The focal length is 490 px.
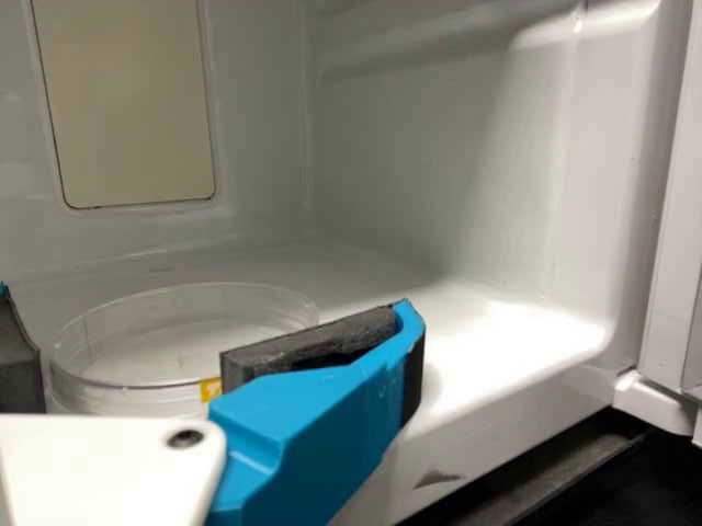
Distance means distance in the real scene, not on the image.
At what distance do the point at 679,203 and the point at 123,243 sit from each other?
0.331 meters

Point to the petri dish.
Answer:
(142, 351)

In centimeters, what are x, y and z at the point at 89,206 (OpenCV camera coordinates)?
(-17.5, -3.6, 33.7)

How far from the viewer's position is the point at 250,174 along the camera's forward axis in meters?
0.393

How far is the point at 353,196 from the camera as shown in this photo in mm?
369

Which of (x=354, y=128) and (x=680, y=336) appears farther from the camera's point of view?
(x=354, y=128)

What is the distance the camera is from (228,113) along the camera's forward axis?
374 millimetres

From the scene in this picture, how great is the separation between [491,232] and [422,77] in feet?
0.331

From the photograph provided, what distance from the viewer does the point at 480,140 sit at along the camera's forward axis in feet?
0.831

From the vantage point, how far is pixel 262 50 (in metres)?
0.375

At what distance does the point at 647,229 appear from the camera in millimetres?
198

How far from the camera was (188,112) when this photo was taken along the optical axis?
0.359 m

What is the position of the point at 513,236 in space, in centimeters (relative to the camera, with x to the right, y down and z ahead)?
(8.2, -1.1, 24.4)

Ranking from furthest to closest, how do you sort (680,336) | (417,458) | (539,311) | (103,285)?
(103,285) > (539,311) > (680,336) > (417,458)

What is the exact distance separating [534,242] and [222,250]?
0.239 m

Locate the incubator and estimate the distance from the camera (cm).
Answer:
(462, 166), 26.7 cm

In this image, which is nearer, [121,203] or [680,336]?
[680,336]

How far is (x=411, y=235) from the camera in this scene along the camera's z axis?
315mm

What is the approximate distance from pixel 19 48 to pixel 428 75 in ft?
0.805
